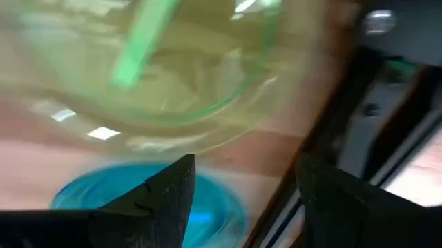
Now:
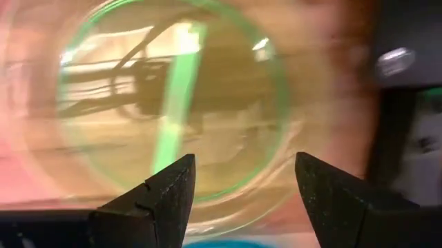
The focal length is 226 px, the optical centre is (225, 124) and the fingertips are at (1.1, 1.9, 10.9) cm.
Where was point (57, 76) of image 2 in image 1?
out of view
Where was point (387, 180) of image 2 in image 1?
[329, 137]
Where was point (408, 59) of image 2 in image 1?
[390, 23]
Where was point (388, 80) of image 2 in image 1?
[367, 40]
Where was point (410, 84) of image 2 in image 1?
[383, 49]
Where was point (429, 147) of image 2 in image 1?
[373, 112]
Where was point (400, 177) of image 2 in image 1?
[343, 135]
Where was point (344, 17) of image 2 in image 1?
out of view
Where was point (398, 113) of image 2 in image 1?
[360, 76]
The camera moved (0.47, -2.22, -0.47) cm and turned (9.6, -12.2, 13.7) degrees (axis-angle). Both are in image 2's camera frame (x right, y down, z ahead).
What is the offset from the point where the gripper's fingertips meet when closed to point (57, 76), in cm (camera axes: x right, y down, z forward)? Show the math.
Match in image 1: out of view, so can't triangulate
Depth by eye ~ 11.6 cm
Right of the camera ~ -8.8 cm
Down from the camera ~ -2.5 cm
From the fingertips = (right, down, depth) - fingertips = (-8.8, -2.5, 11.6) - (1.1, 1.9, 10.9) = (-9.9, -4.4, 0.7) cm
Would closing now pinch that exact spot? no
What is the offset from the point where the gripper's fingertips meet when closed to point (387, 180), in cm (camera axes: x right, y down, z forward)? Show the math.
Match in image 1: (329, 137)
Lens distortion: small
Corrected for the turn = (329, 137) rotated by (-9.6, 12.2, -13.7) degrees = (402, 144)
Disparity in y = 144 - 180 = -36 px
Pixels from centre = 144 - 124 = 20 px
Depth = (focal length * move down - pixels from centre * move ahead) / disparity = (226 * (-2.22) - 20 * (-0.47)) / (-36) = (-501.72 - (-9.4)) / (-36) = -492.32 / (-36) = 13.7 cm
Right of the camera = (x - centre x) * depth / focal length = (387 - 225) * 13.7 / 226 = 9.8 cm
Down from the camera = (y - centre y) * depth / focal length = (180 - 124) * 13.7 / 226 = 3.4 cm
From the fingertips = (right, down, depth) - fingertips = (9.8, 3.4, 13.7) - (1.1, 1.9, 10.9) = (8.7, 1.5, 2.8) cm
Would closing now pinch that exact spot? no
